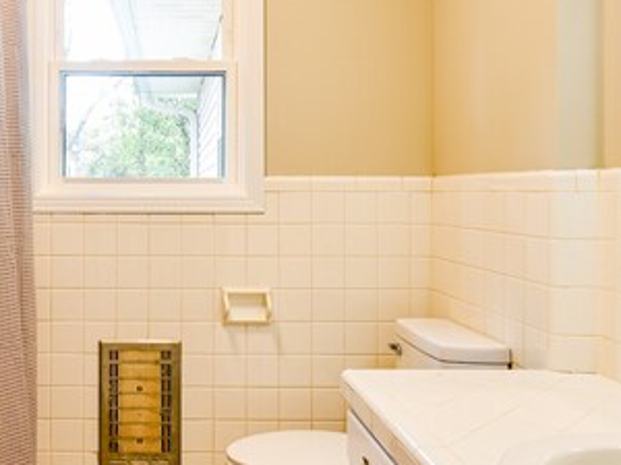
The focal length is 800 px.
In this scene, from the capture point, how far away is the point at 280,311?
2.75 meters

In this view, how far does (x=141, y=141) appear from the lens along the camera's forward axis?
9.43ft

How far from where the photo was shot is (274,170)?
109 inches

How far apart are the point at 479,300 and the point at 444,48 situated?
0.90 m

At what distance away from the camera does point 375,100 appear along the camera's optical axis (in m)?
2.82

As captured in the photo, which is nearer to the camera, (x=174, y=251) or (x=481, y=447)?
(x=481, y=447)

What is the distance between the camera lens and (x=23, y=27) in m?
2.38

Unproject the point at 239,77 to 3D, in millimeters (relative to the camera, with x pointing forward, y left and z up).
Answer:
(2816, 250, 536)

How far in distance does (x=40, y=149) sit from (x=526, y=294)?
1.72 m

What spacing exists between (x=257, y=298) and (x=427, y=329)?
0.63 m

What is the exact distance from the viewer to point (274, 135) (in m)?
2.78

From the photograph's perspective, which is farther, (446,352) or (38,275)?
(38,275)

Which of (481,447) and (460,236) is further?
(460,236)

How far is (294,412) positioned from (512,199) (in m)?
1.10

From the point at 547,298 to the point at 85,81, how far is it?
1.80 meters

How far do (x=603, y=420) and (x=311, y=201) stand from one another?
1.50m

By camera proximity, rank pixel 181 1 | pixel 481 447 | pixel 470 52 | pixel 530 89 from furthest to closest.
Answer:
pixel 181 1 > pixel 470 52 > pixel 530 89 > pixel 481 447

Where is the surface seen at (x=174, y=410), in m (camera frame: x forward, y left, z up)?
(2.71, 0.47, -0.61)

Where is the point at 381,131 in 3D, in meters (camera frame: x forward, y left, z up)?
(2.82, -0.25, 0.35)

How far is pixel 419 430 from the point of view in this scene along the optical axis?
1355 millimetres

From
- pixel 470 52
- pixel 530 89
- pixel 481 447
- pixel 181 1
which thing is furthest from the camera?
pixel 181 1

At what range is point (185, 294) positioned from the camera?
108 inches

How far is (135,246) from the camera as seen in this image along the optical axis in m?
2.73
